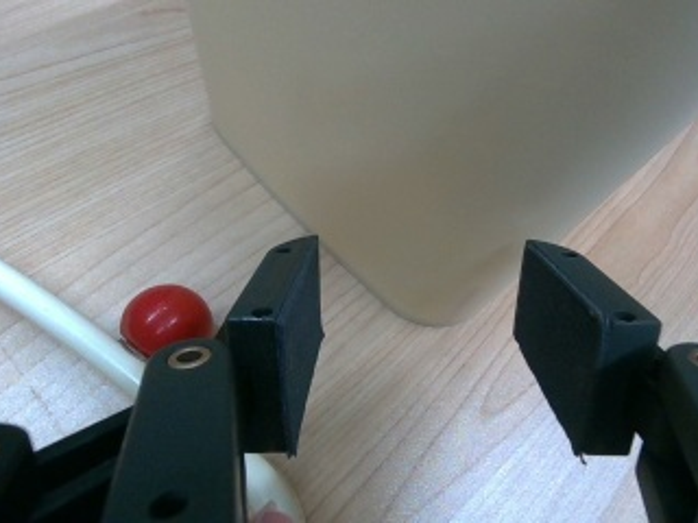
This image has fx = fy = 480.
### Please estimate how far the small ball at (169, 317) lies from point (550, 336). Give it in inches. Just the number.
4.0

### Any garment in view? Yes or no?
no

